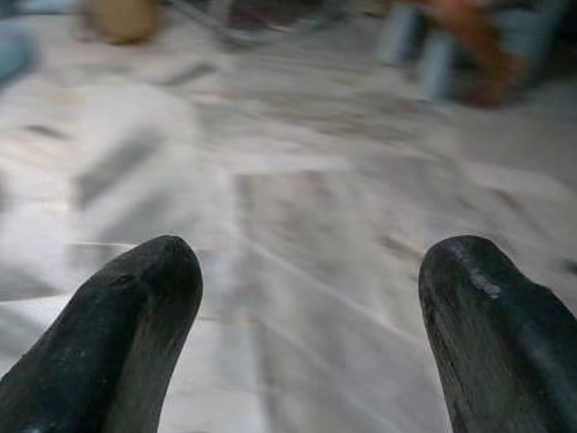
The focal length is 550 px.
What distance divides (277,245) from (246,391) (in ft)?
1.165

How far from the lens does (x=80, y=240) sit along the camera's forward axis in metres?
1.106

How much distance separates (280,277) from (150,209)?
334 mm

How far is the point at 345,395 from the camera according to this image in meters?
0.937

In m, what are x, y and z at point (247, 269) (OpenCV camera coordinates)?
(-0.083, 0.107, 1.113)

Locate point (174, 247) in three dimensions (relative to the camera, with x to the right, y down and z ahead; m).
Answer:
(-0.021, 0.006, 0.098)

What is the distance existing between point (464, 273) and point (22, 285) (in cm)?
105.5

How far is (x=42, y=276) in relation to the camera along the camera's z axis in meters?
1.020

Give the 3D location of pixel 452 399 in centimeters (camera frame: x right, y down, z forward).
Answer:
(2.7, 3.0, 9.0)

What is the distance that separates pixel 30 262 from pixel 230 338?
0.420 m

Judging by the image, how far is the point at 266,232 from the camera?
120.3 centimetres

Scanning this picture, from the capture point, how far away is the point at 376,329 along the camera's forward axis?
1.050 metres

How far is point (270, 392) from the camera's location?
0.920 m

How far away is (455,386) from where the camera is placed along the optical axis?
87mm

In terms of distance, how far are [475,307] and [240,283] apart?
3.344ft

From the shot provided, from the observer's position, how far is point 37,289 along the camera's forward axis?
0.994 meters

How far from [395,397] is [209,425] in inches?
12.68

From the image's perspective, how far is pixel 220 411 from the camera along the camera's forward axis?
2.901 ft
